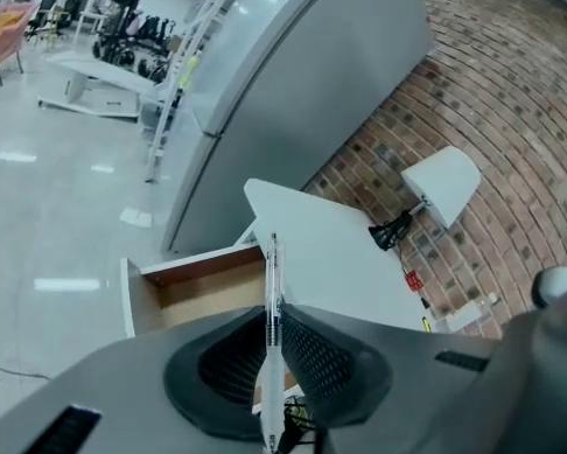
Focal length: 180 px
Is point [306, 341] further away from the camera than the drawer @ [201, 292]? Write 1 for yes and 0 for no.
0
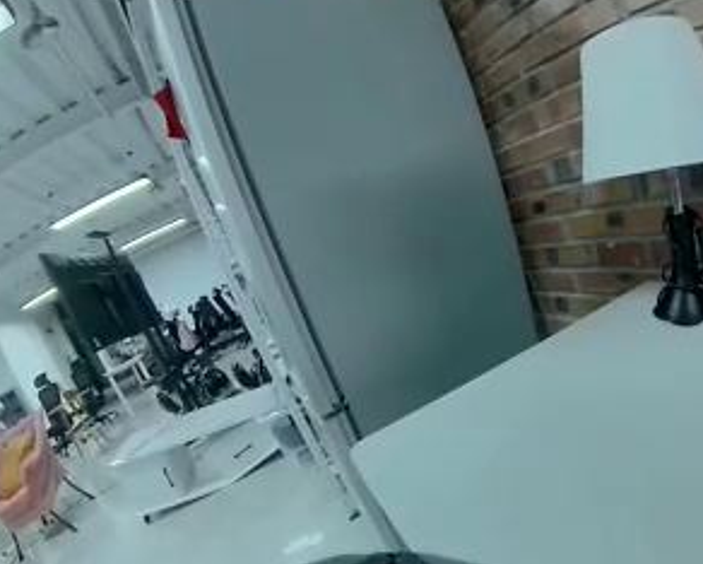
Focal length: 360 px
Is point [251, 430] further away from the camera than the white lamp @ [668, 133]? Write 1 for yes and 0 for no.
1
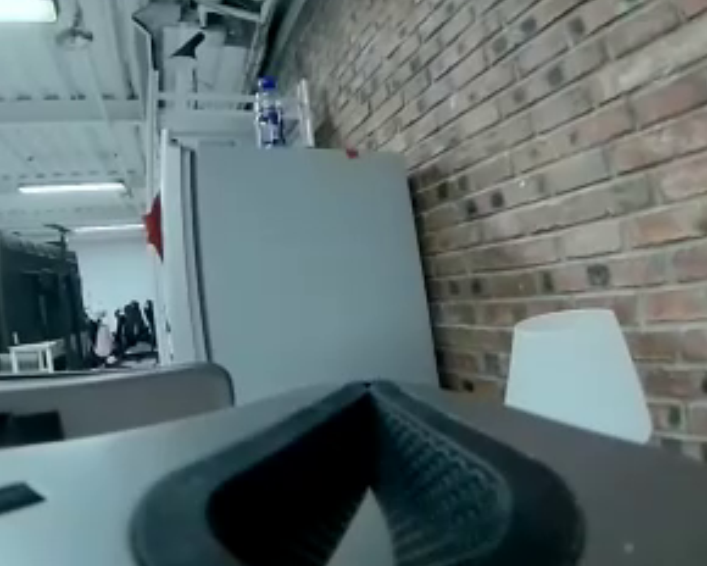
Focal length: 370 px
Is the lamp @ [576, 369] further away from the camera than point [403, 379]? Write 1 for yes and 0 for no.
0
